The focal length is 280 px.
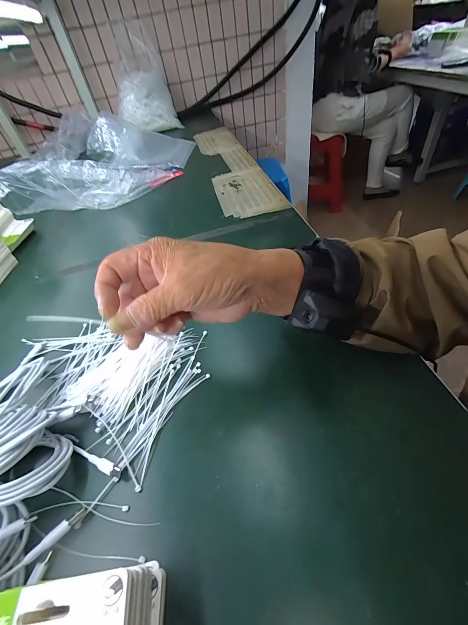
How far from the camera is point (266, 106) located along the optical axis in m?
1.215

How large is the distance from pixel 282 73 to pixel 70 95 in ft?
2.698

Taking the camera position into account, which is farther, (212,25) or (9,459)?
(212,25)

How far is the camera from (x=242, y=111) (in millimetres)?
1204

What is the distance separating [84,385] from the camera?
0.325m

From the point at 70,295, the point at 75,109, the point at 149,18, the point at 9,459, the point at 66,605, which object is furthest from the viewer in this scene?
the point at 75,109

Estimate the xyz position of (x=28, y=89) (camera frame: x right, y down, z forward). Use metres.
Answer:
(-0.726, -0.786, 0.995)

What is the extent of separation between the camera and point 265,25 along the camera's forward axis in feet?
3.448

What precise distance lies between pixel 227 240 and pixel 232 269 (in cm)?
30.5

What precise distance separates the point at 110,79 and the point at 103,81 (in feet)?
0.081

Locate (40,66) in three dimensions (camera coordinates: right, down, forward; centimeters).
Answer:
(-66.9, -84.9, 97.2)

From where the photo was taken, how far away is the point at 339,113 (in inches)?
56.92

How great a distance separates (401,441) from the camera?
0.859 feet

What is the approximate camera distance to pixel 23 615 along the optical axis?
6.55 inches

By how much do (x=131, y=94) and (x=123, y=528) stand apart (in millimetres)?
1232

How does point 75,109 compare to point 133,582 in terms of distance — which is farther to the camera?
point 75,109

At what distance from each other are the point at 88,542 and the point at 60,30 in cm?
133.5

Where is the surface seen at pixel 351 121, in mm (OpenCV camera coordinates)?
(618, -999, 1476)

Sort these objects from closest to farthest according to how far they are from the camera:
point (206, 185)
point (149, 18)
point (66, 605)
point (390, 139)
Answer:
point (66, 605)
point (206, 185)
point (149, 18)
point (390, 139)

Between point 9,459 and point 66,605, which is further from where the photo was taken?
point 9,459

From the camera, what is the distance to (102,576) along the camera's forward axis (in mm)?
175

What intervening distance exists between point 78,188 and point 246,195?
1.353ft

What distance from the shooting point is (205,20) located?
1012 millimetres
